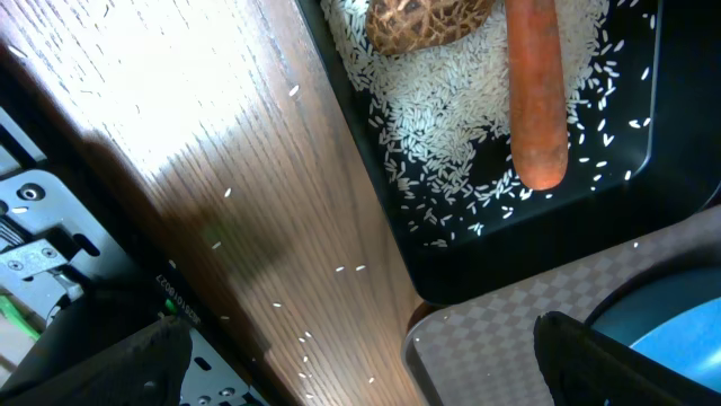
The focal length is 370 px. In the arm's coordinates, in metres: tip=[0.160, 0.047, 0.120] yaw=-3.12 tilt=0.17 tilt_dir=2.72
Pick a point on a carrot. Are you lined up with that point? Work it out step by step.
Carrot: pixel (539, 150)
Spot straight below the gripper: (326, 146)
Error right in the picture: about 0.110 m
Error up in the picture: about 0.006 m
Picture right, in the arm's axes = (cos(yaw), sin(yaw)) = (cos(-3.12), sin(-3.12)) = (-1.000, -0.022)
Picture up, in the arm's axes = (-sin(yaw), cos(yaw)) = (0.022, -1.000)
Move = error right * picture right + error up * picture up = 0.110 * (-1.000, -0.022) + 0.006 * (0.022, -1.000) = (-0.110, -0.008) m
Target = tip + move = (0.160, 0.047) + (-0.110, -0.008) = (0.050, 0.039) m
Distance to move = sqrt((-0.110)^2 + (-0.008)^2) = 0.110 m
Lined up (within 0.02 m)? 0.110 >= 0.02, so no
